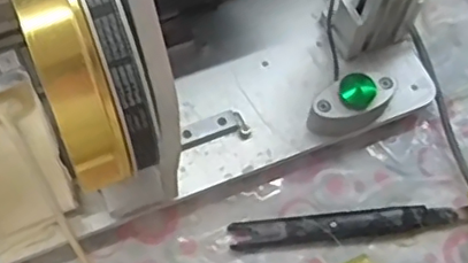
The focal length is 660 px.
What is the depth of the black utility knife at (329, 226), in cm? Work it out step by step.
Edge pixels: (231, 237), (458, 214)
True size parallel to the image plane ≈ 14.8 cm
Apparent size = √((458 - 231)² + (237 - 214)²) = 228 px
Depth = focal length · true size / apparent size = 660 · 14.8 / 228 = 42.8 cm
